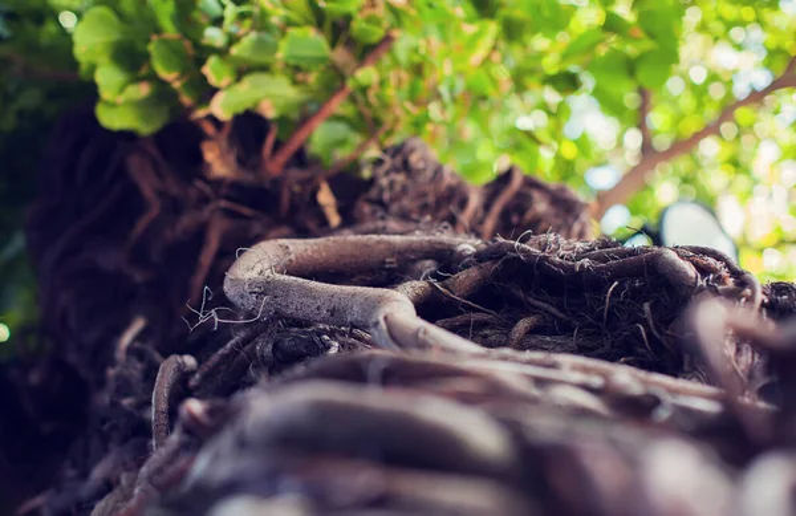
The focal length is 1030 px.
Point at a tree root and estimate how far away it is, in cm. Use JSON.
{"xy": [344, 303], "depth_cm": 69.9}
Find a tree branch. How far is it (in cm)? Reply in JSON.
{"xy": [323, 113], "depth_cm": 99.7}
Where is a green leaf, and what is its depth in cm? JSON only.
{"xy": [256, 96], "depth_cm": 96.2}
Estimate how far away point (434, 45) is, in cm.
103.0
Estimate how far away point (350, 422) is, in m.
0.525
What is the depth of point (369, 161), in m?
1.043
